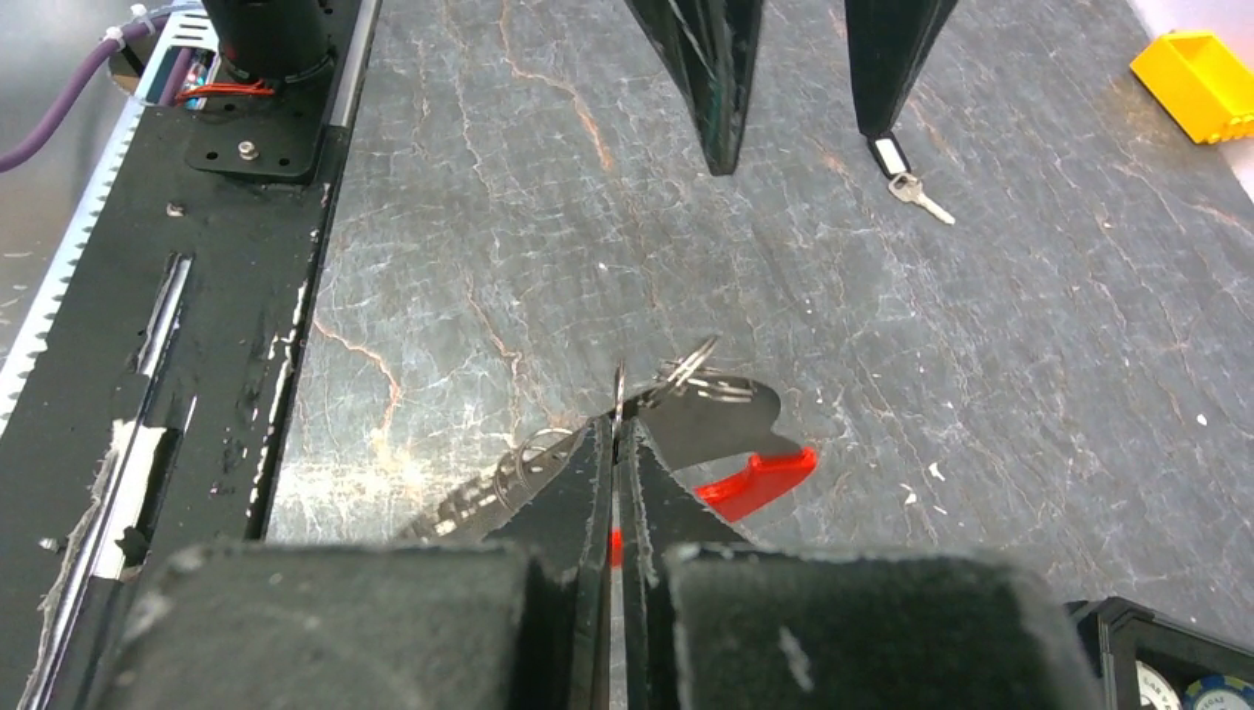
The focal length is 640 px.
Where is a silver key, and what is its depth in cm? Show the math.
Position in the image: (902, 185)
Endpoints: (895, 176), (940, 221)
Apparent span = √((940 - 895)² + (221 - 176)²) = 64 px
Real span ≈ 4.6 cm
Depth = focal length × real span / apparent span = 640 × 4.6 / 64 = 46.0 cm
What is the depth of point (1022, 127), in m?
0.52
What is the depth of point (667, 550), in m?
0.08
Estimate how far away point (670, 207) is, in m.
0.42
